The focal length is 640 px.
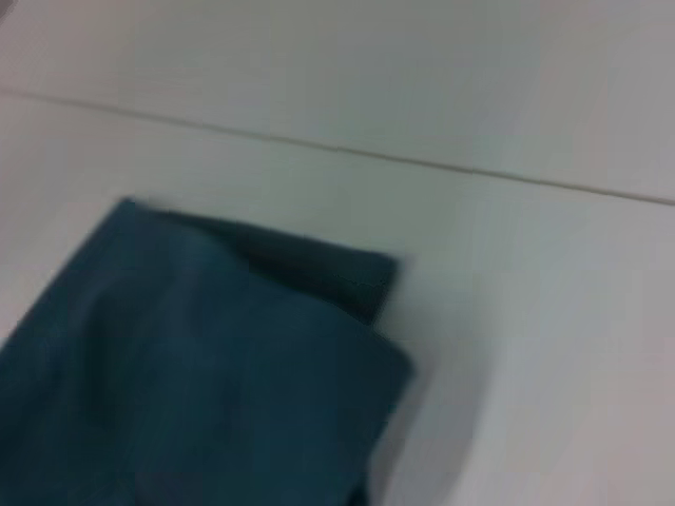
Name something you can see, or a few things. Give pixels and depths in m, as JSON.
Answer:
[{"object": "folded blue shirt", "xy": [191, 369], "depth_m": 0.376}]

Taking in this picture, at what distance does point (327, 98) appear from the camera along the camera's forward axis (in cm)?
47.3

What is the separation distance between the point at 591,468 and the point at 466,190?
0.568 feet

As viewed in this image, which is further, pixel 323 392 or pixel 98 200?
pixel 98 200

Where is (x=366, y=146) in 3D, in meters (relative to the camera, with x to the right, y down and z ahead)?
(0.016, -0.076, 0.438)

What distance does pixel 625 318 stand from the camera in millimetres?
325

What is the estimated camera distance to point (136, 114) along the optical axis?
541 mm

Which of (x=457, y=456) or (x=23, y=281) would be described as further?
(x=23, y=281)

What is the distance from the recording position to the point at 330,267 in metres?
0.385

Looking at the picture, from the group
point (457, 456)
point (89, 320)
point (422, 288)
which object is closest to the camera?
point (457, 456)

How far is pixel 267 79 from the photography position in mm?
506

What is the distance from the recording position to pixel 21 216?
528 mm

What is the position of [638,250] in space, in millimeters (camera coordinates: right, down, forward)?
(156, -3, 340)

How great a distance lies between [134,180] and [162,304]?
0.449 ft

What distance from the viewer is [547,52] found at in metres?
0.424

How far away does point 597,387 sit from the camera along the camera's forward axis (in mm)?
314

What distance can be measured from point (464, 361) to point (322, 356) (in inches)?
3.00

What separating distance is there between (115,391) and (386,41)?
1.018 feet
